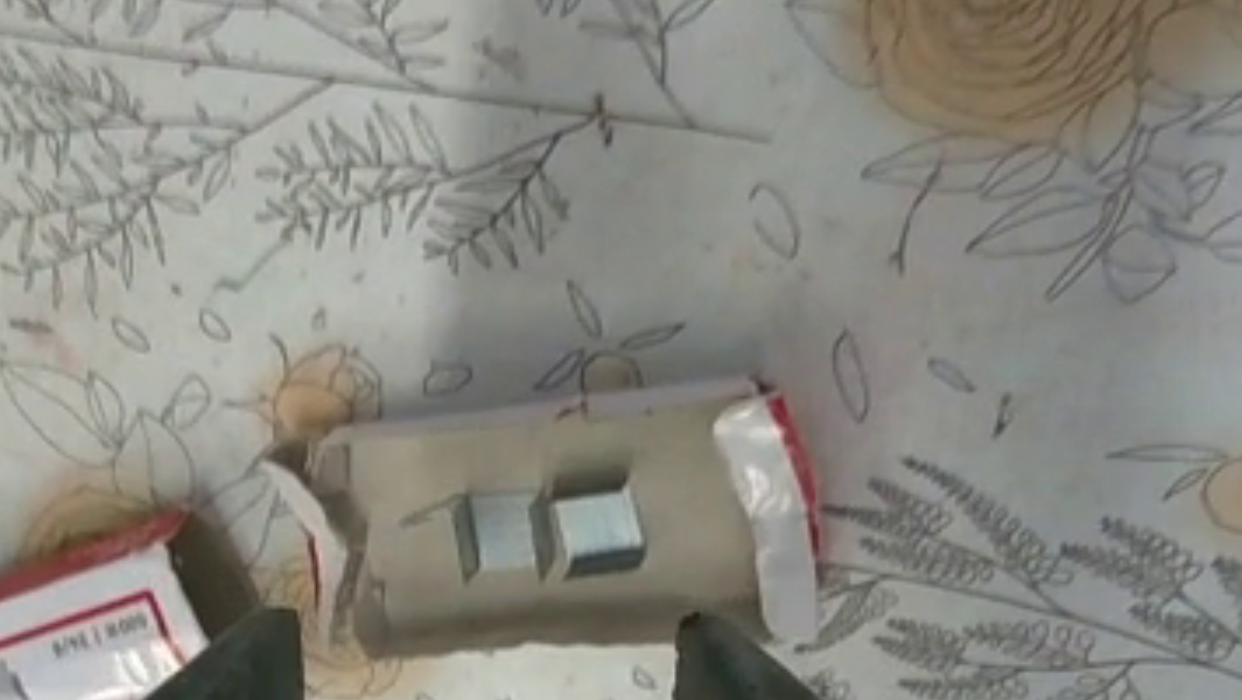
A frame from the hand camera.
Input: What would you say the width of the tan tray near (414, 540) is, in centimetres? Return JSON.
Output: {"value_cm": 3.8}
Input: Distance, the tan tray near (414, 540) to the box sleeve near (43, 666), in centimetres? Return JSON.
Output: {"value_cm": 6.6}
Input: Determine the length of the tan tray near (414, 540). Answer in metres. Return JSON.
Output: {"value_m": 0.076}
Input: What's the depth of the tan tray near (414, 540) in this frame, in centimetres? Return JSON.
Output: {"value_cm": 22.0}
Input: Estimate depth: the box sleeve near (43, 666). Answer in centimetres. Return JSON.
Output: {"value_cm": 22.7}
